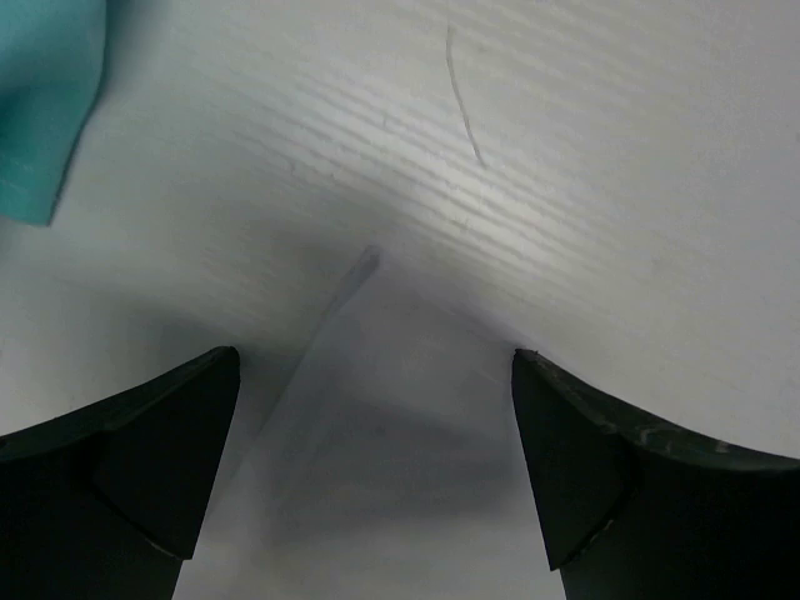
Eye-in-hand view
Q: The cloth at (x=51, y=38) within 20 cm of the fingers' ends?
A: Yep
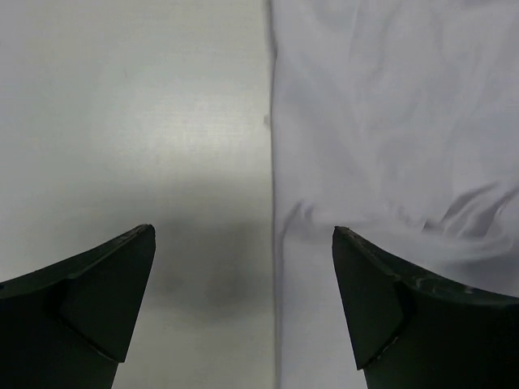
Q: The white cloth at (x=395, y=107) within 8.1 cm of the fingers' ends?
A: Nope
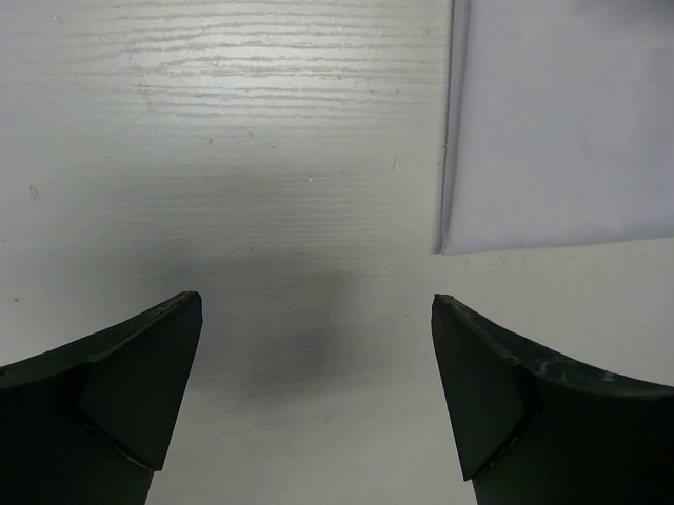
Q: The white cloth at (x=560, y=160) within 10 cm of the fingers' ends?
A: Nope
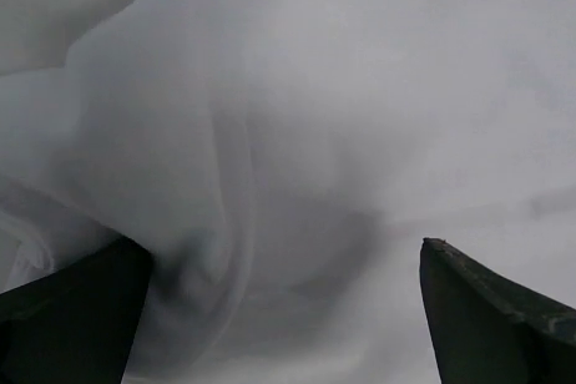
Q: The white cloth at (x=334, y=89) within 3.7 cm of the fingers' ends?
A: Nope
